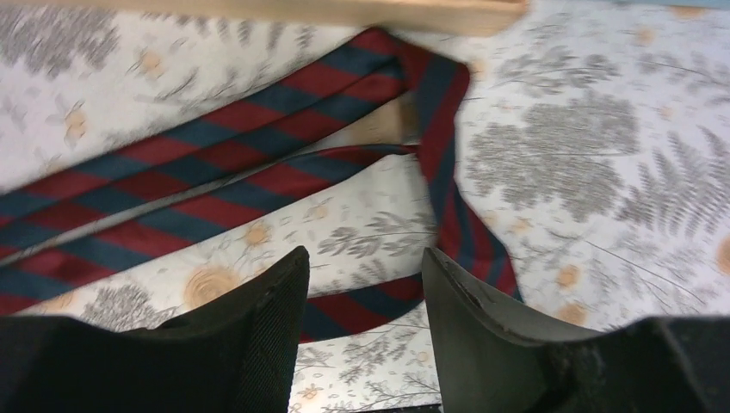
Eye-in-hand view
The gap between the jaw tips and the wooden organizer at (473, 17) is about 7.2 inches.
